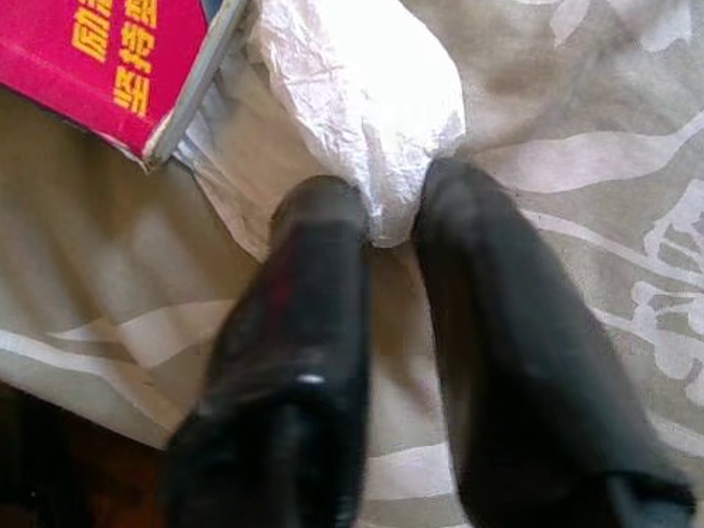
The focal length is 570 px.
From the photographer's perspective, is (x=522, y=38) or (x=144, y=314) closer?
(x=522, y=38)

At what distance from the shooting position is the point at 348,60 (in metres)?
0.095

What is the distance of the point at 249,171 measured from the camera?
99 millimetres

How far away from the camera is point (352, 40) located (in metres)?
0.096

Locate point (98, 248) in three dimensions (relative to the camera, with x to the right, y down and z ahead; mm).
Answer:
(-51, -3, 115)

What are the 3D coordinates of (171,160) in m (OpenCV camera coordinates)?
(-0.033, -0.019, 0.105)

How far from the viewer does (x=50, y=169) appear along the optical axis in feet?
0.369

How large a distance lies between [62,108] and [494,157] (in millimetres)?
71

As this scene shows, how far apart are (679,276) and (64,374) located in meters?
0.128

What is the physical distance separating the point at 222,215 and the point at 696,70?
0.287 feet

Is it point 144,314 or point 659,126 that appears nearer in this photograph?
point 659,126

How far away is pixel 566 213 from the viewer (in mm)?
100

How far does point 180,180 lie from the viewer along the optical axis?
4.14 inches

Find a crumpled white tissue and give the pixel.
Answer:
(351, 95)

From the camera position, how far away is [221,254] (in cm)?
10.9

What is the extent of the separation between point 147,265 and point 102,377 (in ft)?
0.104

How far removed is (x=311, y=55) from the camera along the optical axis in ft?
0.313
